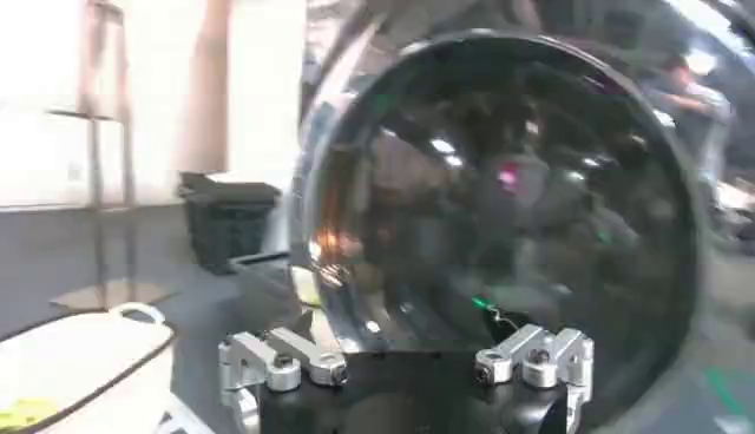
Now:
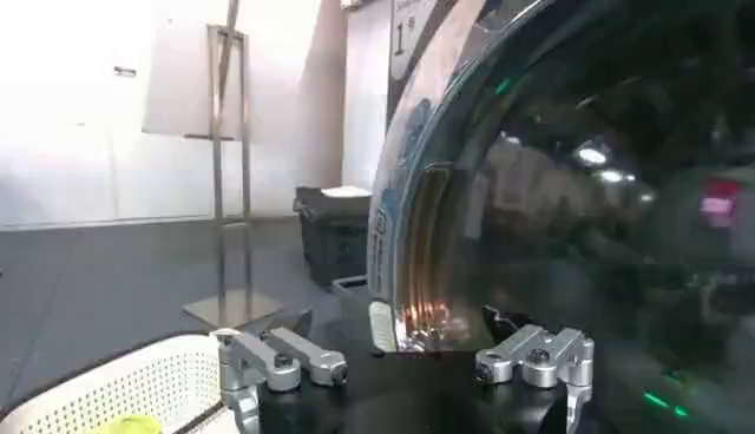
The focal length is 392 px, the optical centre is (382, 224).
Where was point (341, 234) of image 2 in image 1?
[230, 218]
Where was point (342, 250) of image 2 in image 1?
[231, 234]
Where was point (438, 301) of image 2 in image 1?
[341, 248]
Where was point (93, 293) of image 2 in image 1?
out of view
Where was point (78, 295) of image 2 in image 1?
out of view
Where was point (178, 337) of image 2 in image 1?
[74, 318]
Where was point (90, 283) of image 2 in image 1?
out of view
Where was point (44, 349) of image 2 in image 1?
out of view
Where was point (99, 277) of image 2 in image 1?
out of view
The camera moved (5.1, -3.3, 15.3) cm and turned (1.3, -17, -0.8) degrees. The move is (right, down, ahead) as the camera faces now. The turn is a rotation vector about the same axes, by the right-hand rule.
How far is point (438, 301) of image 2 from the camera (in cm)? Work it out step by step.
Match in image 1: (341, 248)
Lens distortion: small
With the camera's turn undone = (341, 248) rotated by (-1.3, 17, 0.8) degrees = (458, 258)
Parallax in y = 258 - 301 = -43 px
Pixels from centre = 258 - 224 = 34 px
Depth = (focal length × move down - pixels from centre × move ahead) / parallax = (392 × (-3.3) - 34 × 15.3) / (-43) = (-1293.6 - 520.2) / (-43) = -1813.8 / (-43) = 42.2 cm
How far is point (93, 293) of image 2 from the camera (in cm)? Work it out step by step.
Match in image 1: out of view, so can't triangulate
Estimated depth ≈ 162.3 cm
